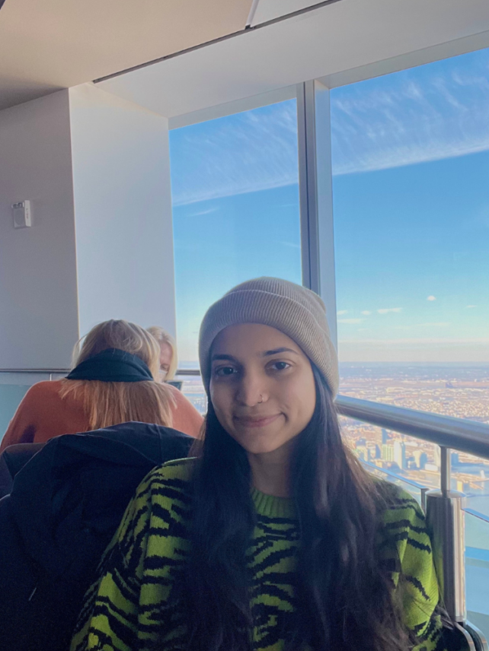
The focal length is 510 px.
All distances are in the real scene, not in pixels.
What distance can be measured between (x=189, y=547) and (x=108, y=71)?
141 cm

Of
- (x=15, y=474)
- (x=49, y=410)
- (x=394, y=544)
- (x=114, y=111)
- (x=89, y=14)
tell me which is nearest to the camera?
(x=394, y=544)

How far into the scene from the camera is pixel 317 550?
0.67 m

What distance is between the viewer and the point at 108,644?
25.4 inches

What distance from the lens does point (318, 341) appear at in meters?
0.69

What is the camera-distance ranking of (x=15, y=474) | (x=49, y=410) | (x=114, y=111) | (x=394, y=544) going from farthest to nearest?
(x=114, y=111)
(x=49, y=410)
(x=15, y=474)
(x=394, y=544)

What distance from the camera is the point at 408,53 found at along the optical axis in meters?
0.90

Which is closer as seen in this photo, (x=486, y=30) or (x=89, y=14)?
(x=486, y=30)

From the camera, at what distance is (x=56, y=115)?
1.43 m

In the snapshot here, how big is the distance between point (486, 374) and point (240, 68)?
893 mm

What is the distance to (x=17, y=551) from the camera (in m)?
0.73

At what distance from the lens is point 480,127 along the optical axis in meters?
0.83

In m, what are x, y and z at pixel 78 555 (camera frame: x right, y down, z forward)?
(-0.24, 0.33, 0.72)

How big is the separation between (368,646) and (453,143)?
2.53 ft

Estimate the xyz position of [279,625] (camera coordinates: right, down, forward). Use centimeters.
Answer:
(5, 40, 66)

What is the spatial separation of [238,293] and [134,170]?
0.58 metres

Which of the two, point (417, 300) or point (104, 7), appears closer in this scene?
point (417, 300)

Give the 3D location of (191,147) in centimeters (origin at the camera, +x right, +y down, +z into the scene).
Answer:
(-11, -36, 102)

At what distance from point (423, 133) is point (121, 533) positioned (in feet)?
2.64

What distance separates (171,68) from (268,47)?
0.25 metres

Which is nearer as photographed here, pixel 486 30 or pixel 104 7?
pixel 486 30

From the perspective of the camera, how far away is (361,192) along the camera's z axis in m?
0.91

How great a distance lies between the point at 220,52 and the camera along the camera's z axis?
4.32 feet
